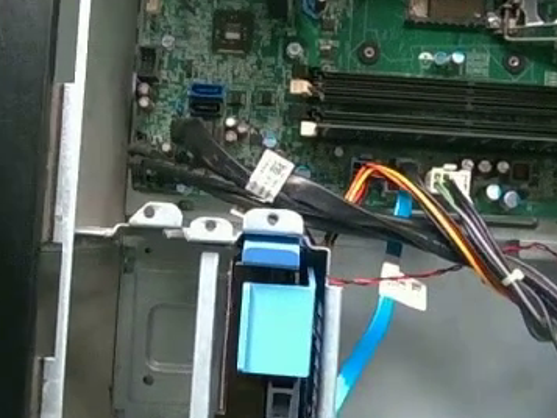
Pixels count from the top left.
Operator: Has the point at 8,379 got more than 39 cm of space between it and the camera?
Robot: no
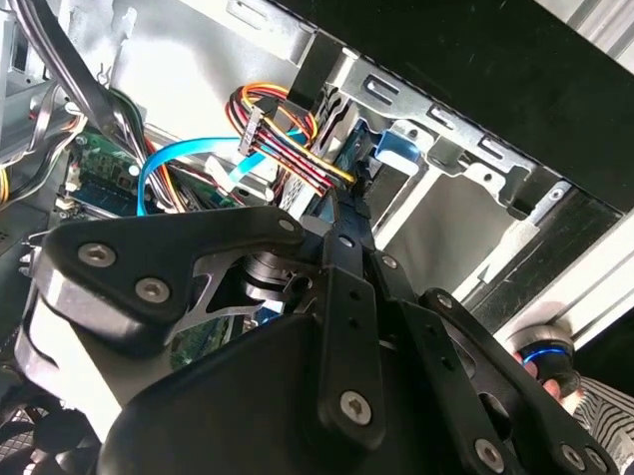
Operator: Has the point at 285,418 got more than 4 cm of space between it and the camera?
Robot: yes
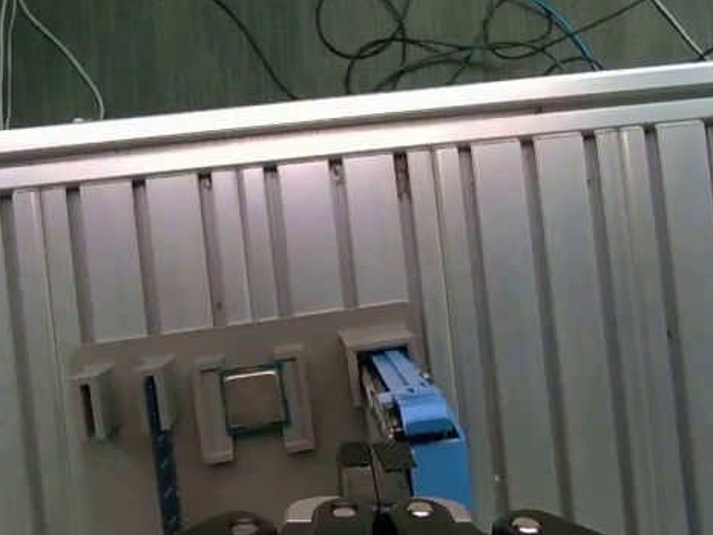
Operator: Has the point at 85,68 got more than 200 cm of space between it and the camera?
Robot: no
